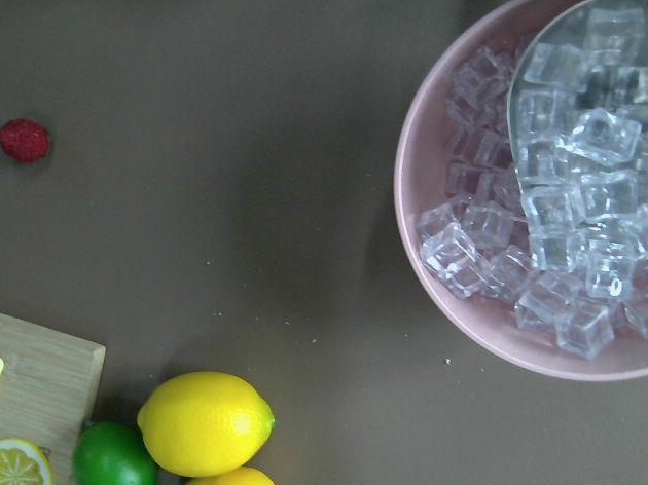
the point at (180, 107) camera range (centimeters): 35.2
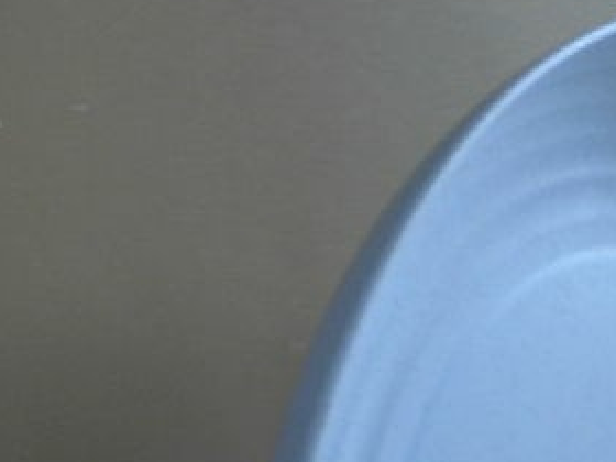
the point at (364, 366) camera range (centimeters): 18.1
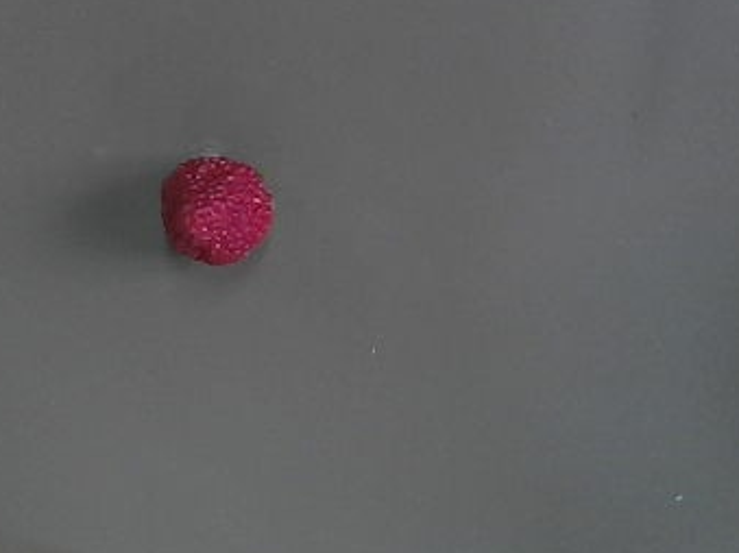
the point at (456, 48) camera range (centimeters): 28.6
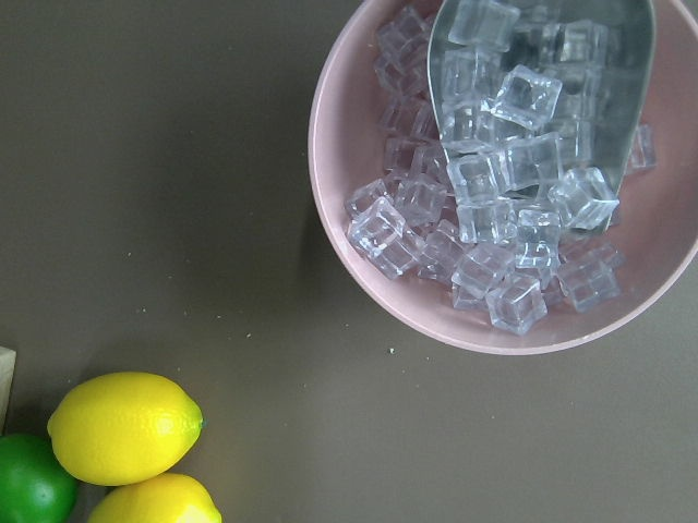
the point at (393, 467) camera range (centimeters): 35.6
